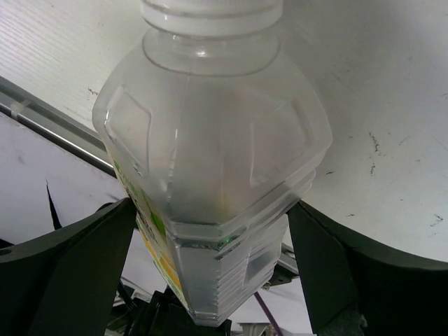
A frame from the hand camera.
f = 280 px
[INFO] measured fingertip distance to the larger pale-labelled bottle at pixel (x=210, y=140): 5.5 cm
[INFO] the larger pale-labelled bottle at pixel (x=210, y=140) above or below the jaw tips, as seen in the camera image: above
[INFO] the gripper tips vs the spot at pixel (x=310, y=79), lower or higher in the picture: lower
